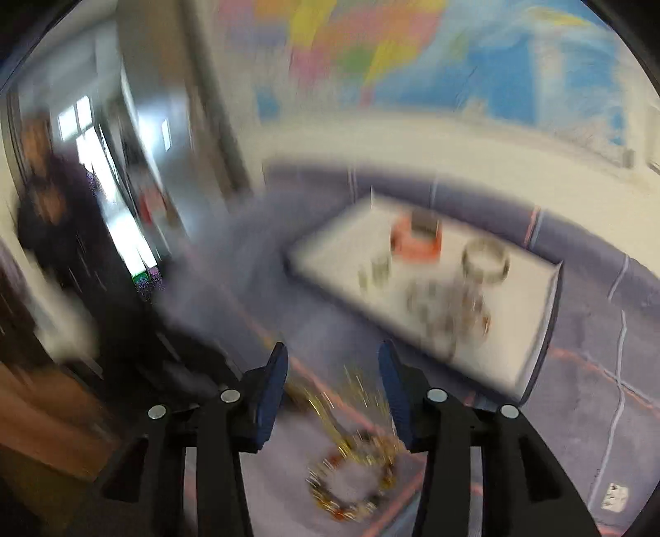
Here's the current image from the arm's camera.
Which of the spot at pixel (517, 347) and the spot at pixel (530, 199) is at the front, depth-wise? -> The spot at pixel (517, 347) is nearer the lens.
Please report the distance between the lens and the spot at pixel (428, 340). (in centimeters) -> 21.6 centimeters from the camera.
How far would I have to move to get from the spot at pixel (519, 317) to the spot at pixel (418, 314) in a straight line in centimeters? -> Best guess: 11.1 centimeters.
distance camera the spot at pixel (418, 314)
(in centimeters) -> I'd estimate 23.8 centimeters.
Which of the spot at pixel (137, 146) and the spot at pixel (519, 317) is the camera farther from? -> The spot at pixel (137, 146) is the more distant one.
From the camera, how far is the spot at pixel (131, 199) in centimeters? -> 261.6 centimeters or so.
